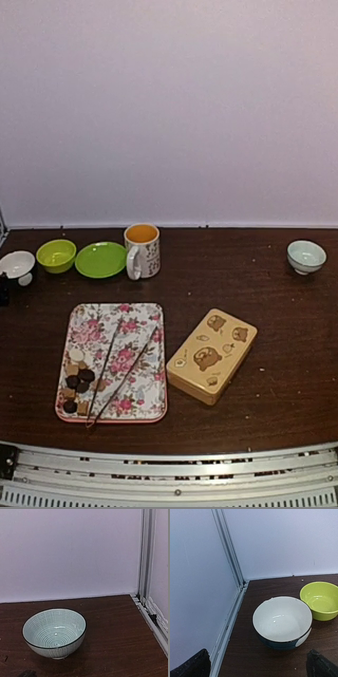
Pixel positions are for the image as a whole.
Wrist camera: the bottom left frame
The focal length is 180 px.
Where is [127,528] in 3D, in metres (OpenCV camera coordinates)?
(0.114, -0.175, 0.460)

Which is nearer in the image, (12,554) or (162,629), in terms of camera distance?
(162,629)

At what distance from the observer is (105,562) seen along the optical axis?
1.641 ft

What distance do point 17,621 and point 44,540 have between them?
217 mm

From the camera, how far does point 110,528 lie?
459mm

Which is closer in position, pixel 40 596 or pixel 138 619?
pixel 138 619

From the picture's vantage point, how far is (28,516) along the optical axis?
43.4 centimetres

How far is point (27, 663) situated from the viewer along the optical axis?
0.303 m

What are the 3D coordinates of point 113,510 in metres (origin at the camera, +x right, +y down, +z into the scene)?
(0.071, -0.216, 0.437)

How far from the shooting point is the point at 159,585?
45.0 cm

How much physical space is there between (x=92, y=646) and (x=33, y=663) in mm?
115

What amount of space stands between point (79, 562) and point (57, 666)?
0.957 feet

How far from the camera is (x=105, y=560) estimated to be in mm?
498

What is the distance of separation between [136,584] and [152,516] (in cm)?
21.2

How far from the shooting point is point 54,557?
1.595ft

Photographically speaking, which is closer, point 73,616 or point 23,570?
point 73,616

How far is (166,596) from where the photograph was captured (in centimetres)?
41.9

